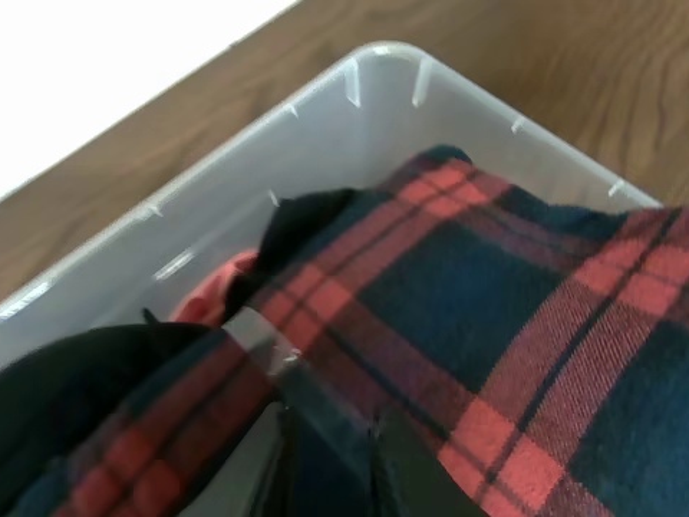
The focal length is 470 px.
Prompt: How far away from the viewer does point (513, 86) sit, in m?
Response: The depth is 0.42 m.

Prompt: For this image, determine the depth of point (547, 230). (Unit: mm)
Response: Estimated at 172 mm.

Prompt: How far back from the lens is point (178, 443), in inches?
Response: It's about 5 in away.

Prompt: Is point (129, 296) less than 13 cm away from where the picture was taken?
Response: No.

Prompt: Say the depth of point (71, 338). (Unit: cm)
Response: 20 cm, roughly.

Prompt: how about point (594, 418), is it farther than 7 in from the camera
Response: No.

